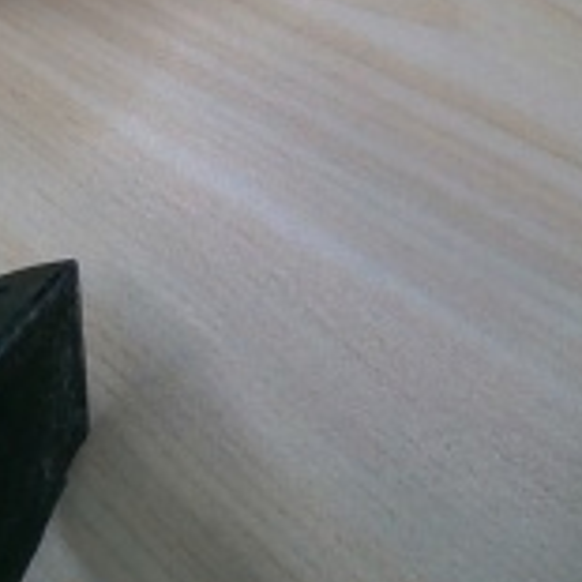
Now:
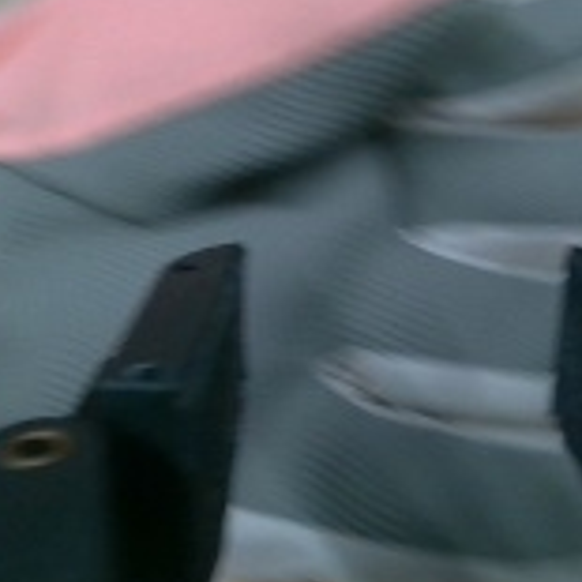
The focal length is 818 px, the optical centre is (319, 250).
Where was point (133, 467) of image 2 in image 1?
on the gripper
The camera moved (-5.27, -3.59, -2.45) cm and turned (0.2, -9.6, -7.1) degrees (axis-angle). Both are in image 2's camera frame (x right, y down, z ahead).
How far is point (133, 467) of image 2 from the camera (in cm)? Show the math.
In image 1: it moves with the camera, so can't triangulate
Depth ≈ 7.3 cm
